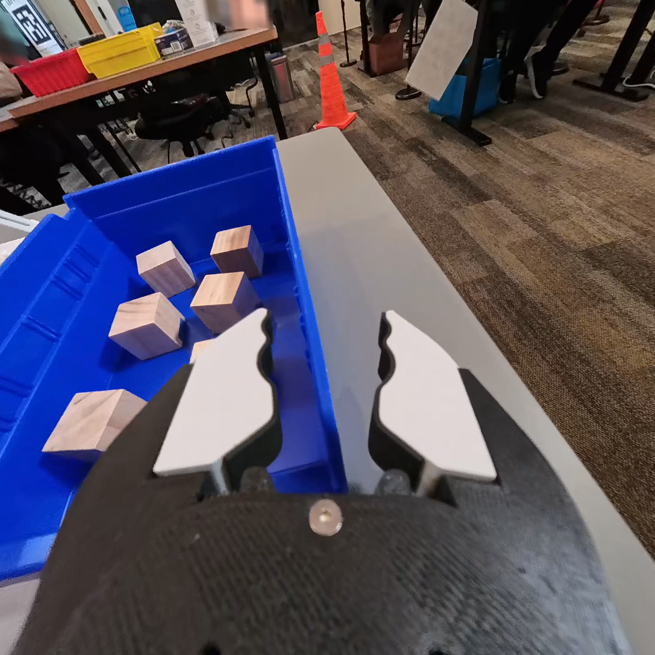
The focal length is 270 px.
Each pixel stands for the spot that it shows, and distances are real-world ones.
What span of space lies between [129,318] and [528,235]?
60.36 inches

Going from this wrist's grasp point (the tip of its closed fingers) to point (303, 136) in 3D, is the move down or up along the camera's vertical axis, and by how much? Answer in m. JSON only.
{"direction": "up", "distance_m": 0.363}

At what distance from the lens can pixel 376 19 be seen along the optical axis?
10.240 ft

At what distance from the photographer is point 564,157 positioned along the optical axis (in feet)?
5.12

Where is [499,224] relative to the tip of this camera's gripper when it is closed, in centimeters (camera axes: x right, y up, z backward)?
(82.7, 48.6, -117.4)

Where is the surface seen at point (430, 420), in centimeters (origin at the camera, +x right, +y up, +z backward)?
(2.8, -2.5, -7.4)

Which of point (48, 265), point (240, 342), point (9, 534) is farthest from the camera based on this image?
point (48, 265)

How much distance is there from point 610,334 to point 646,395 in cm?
21.2

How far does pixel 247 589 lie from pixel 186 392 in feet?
0.17

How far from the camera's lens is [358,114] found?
2.62 m

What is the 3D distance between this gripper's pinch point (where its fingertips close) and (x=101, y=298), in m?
0.25

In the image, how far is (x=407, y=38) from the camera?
346.9cm

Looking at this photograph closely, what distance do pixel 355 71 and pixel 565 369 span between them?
14.535 ft

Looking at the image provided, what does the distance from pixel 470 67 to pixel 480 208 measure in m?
1.02

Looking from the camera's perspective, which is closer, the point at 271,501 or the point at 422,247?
the point at 271,501

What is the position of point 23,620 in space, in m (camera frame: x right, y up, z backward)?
(-0.170, -0.164, -0.154)

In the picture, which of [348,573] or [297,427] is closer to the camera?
[348,573]

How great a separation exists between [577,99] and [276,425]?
10.157 feet

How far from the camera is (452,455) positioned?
66mm

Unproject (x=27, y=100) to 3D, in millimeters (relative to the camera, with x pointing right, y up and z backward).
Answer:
(-1438, 1090, -1319)

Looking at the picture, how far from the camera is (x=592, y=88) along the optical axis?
2001mm

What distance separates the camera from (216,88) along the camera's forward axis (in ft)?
4.42

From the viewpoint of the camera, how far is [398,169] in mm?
1822

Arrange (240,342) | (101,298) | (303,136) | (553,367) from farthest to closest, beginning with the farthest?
(553,367), (303,136), (101,298), (240,342)

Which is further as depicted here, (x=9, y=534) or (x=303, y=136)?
(x=303, y=136)

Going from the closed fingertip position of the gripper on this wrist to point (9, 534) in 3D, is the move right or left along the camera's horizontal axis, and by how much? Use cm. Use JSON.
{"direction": "left", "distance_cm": 17.9}

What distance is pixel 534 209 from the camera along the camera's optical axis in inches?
52.80
